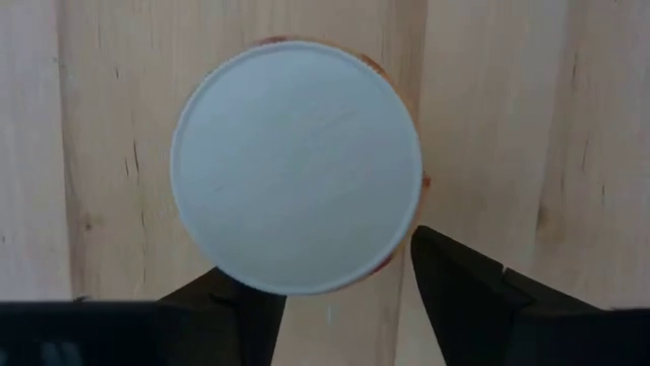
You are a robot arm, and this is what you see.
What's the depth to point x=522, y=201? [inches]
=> About 5.0 in
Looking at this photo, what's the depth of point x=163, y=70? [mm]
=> About 128 mm
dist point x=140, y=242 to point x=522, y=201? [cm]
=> About 15.5 cm
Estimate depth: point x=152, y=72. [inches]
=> About 5.1 in
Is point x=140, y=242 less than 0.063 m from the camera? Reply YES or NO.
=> NO
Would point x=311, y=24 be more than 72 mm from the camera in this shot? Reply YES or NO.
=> YES
